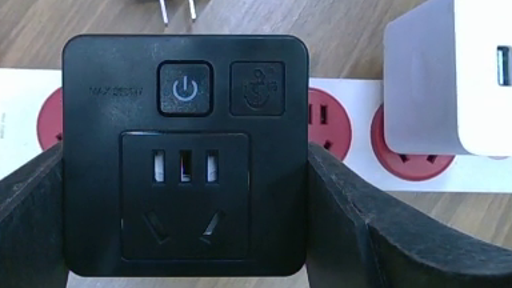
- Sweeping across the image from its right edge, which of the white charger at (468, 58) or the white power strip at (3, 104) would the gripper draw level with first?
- the white charger
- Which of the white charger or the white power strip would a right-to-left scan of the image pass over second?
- the white power strip
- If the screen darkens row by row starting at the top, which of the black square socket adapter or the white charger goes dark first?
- the white charger
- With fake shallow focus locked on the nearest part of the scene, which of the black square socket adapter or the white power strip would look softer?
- the white power strip
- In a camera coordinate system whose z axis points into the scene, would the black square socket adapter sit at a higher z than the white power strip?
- no
